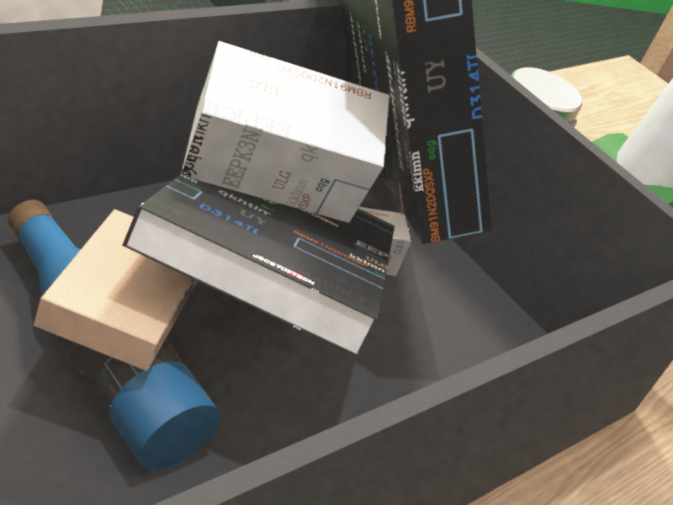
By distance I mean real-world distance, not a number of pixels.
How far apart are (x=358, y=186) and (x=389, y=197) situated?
28.6cm

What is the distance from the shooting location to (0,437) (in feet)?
2.060

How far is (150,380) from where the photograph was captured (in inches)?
24.52

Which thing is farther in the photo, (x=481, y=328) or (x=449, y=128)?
(x=481, y=328)

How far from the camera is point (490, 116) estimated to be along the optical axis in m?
0.867

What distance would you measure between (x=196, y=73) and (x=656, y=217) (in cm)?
38.8

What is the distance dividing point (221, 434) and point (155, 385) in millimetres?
82

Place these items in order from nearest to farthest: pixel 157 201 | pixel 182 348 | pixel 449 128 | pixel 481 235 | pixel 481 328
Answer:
pixel 157 201, pixel 449 128, pixel 182 348, pixel 481 328, pixel 481 235

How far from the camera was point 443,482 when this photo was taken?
630 millimetres

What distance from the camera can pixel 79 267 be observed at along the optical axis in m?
0.636

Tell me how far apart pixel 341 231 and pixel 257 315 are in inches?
4.23

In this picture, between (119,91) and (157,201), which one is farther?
(119,91)

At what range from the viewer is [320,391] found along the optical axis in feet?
2.424

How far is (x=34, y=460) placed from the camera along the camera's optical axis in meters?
0.622

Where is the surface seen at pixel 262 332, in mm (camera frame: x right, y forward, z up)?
(-59, 768, -63)

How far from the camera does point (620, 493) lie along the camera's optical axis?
2.476 feet

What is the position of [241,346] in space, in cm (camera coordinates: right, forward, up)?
(-7.3, 75.0, -7.2)
